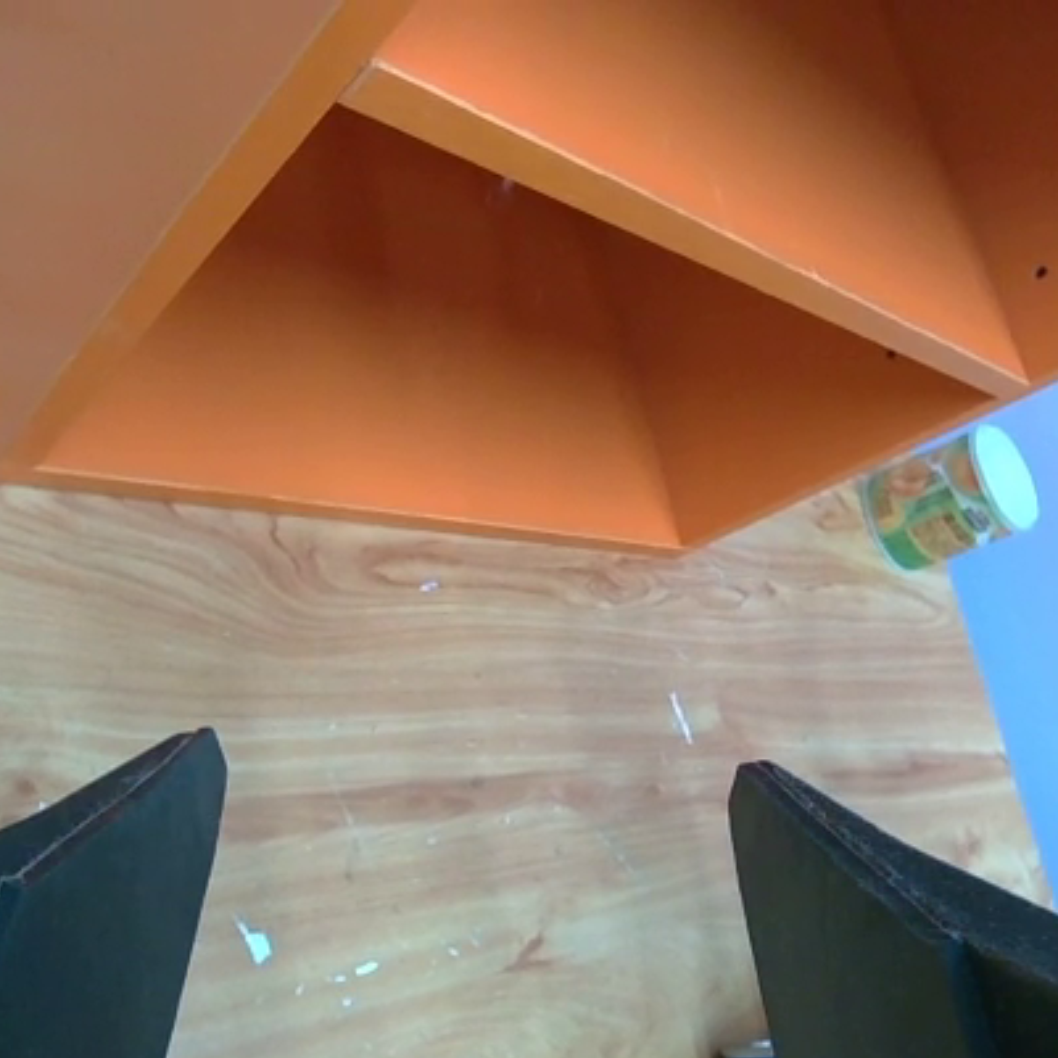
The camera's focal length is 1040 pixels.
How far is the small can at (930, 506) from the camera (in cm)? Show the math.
Actual size ≈ 10.7 cm
Opposite edges: (873, 529), (1027, 468)
Size in pixels = √((1027 - 873)² + (529 - 468)²) = 166 px
Distance from the camera = focal length × actual size / size in pixels = 1040 × 10.7 / 166 = 67.0 cm
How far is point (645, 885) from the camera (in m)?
0.446
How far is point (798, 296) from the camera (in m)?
0.299
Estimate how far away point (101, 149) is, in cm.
25.0
